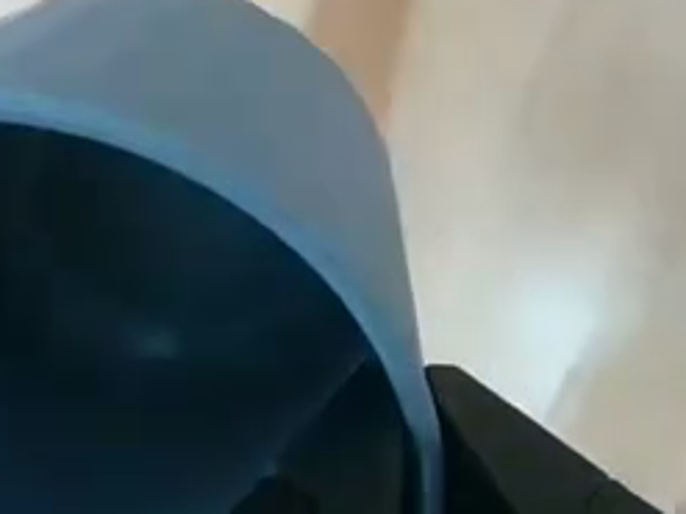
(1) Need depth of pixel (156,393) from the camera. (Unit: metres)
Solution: Pixel (156,393) lies at roughly 0.164 m from the camera.
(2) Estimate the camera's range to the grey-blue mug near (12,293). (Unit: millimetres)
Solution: The grey-blue mug near (12,293) appears at a camera distance of 157 mm.
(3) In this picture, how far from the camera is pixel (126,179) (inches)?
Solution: Along the camera's viewing axis, pixel (126,179) is 6.2 in out.
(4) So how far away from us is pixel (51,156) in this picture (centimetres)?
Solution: In this image, the depth of pixel (51,156) is roughly 15.4 cm.
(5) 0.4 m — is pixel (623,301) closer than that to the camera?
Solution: yep
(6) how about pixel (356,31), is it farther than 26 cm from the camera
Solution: nope
